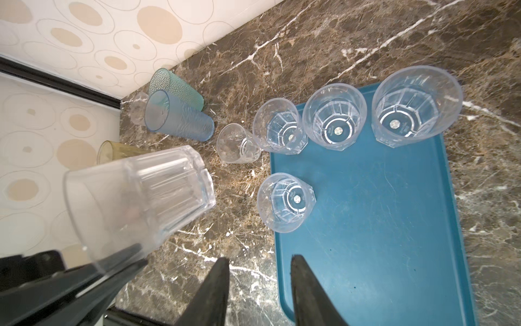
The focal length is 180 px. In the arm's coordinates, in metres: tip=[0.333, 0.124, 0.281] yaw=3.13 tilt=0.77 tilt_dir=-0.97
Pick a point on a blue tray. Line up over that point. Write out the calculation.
Blue tray: at (380, 225)
Where the gripper would land: (333, 212)
Offset right in the image ~ 0.070 m
Offset up in the image ~ -0.015 m
Image right, in the arm's axes = (cos(yaw), sin(yaw)) = (cos(3.13), sin(3.13)) = (-1.000, 0.012)
Image up, in the arm's axes = (-sin(yaw), cos(yaw)) = (-0.012, -1.000)
Move = offset right * image right + offset up * image up = 0.070 * (-1.000, 0.012) + (-0.015) * (-0.012, -1.000) = (-0.070, 0.016) m
Target = tip + move = (0.333, 0.124) + (-0.070, 0.016) = (0.263, 0.140) m
Length of the move = sqrt((-0.070)**2 + 0.016**2) = 0.072 m
Lined up before the move (within 0.02 m)? 0.072 >= 0.02, so no
